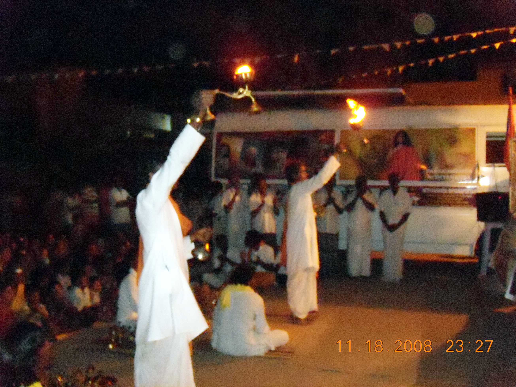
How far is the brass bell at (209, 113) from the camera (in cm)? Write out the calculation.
Endpoints: (208, 106), (208, 121)
True size ≈ 8.7 cm
Size in pixels = 121 - 106 = 15 px
Focal length ≈ 540 px
Depth = focal length × true size / size in pixels = 540 × 8.7 / 15 = 313.2 cm
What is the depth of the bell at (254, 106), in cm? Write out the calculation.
Endpoints: (254, 100), (254, 114)
True size ≈ 8.1 cm
Size in pixels = 114 - 100 = 14 px
Depth = focal length × true size / size in pixels = 540 × 8.1 / 14 = 312.4 cm
